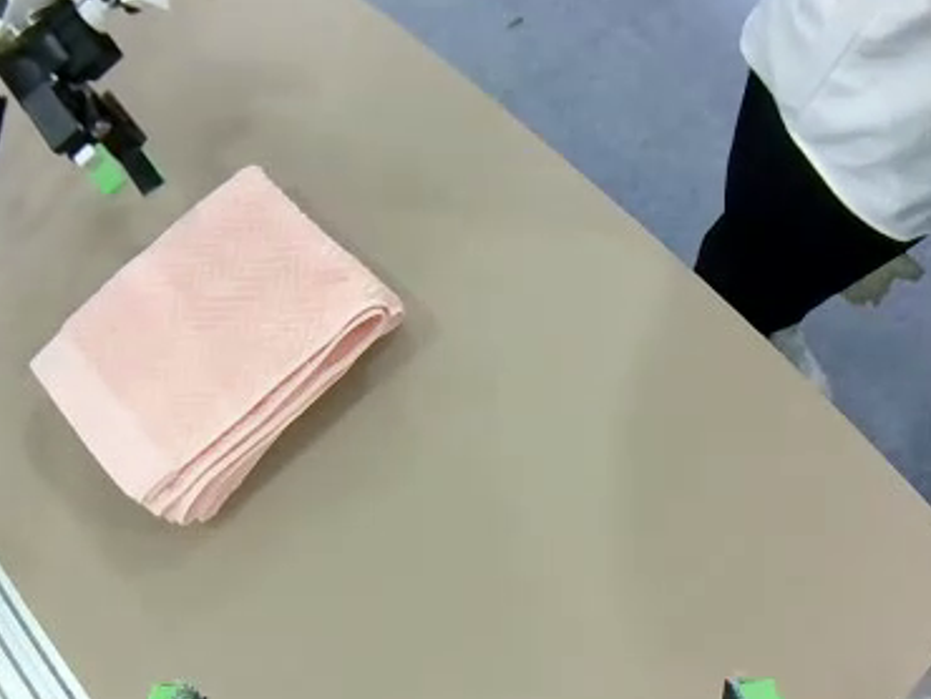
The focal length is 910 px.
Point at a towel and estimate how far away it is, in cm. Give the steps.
Pixel: (222, 333)
Edge pixels: (97, 461), (320, 233)
Apparent span = sqrt((320 - 97)^2 + (461 - 233)^2) = 319 px
Physical span ≈ 24.5 cm
Depth = focal length * physical span / apparent span = 910 * 24.5 / 319 = 69.9 cm
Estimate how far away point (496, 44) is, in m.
1.904
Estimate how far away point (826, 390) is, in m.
1.651
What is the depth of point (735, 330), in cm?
71.0
